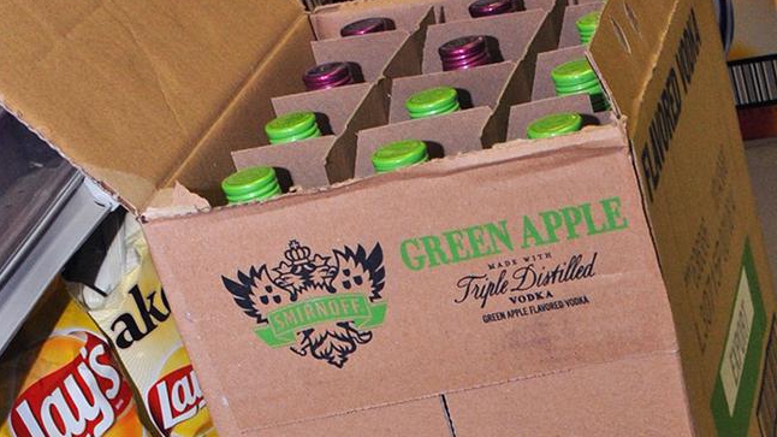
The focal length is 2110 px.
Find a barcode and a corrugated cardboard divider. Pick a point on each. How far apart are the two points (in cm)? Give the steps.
Barcode: at (775, 80), depth ≈ 178.8 cm
Corrugated cardboard divider: at (326, 147), depth ≈ 134.4 cm
Gap across the image ≈ 33.7 cm
Depth gap = 178.8 - 134.4 = 44.4 cm
Straight-line distance = sqrt(gap across the image^2 + depth gap^2) = sqrt(33.7^2 + 44.4^2) = 55.7 cm
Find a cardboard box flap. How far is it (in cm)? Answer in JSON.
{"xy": [642, 3], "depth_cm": 136.5}
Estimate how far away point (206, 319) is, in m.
1.306
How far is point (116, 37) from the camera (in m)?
1.389
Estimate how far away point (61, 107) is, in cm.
130.4
